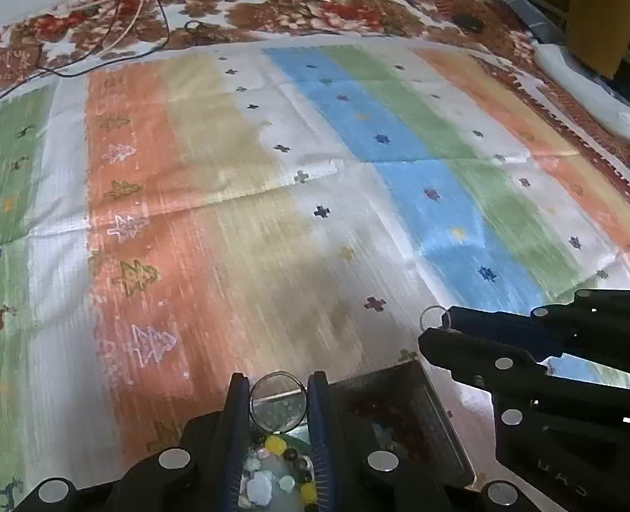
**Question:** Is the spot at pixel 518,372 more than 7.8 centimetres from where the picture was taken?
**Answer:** yes

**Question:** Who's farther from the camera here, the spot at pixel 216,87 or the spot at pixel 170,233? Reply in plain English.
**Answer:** The spot at pixel 216,87 is farther.

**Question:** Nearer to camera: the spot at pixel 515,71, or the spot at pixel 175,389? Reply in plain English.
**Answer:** Closer: the spot at pixel 175,389

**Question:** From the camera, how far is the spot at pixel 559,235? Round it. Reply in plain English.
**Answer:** Maybe 45 centimetres.

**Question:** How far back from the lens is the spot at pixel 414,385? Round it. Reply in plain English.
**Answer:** The depth is 24 centimetres.

